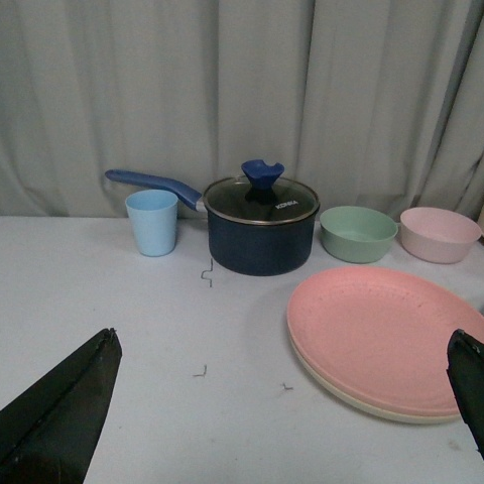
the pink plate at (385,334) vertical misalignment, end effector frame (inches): 9.8 down
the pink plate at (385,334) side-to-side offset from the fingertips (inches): 6.3 to the right
